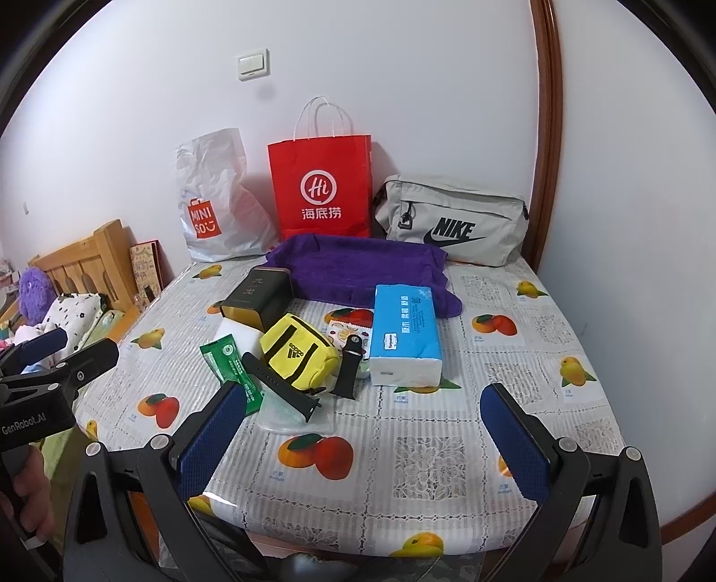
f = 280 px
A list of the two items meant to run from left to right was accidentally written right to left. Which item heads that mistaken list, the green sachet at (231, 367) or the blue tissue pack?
the blue tissue pack
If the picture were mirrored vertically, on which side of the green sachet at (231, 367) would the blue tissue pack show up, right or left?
right
